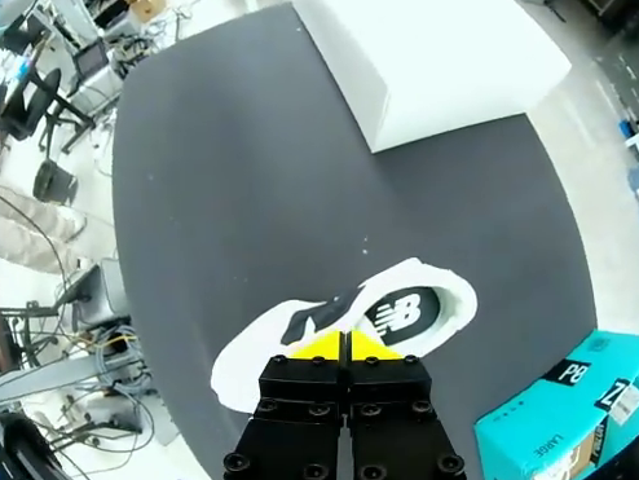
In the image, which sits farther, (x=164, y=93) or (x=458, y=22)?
(x=164, y=93)

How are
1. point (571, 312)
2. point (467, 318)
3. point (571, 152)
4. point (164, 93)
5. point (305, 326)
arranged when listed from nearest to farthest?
point (467, 318) < point (305, 326) < point (571, 312) < point (164, 93) < point (571, 152)

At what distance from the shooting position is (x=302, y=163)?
34.1 centimetres

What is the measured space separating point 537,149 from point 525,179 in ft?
0.239

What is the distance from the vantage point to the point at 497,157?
0.327 m

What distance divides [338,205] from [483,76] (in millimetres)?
223

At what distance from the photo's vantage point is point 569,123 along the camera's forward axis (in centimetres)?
111.3

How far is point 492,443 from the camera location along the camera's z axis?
0.727 ft

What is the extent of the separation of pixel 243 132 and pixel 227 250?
16.3 centimetres

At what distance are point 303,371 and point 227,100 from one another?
0.407 m

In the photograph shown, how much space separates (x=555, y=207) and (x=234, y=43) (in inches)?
24.29

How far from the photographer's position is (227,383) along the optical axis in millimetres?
256

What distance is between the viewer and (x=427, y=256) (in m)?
0.315

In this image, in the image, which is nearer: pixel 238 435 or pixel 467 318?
pixel 467 318

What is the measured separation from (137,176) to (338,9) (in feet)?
1.203

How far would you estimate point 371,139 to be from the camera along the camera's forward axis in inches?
12.39

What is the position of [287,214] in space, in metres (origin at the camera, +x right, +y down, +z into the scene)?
(-0.039, -0.031, 0.332)

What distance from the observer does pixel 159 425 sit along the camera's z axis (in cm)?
71.1

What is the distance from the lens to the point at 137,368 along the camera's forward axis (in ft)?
2.932

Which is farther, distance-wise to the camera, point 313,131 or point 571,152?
point 571,152

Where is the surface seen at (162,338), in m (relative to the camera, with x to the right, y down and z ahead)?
(-0.222, 0.136, 0.320)

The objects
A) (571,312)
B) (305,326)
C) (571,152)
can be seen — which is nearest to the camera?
(305,326)

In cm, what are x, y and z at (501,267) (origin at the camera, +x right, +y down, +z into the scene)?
(24.0, 3.8, 30.6)
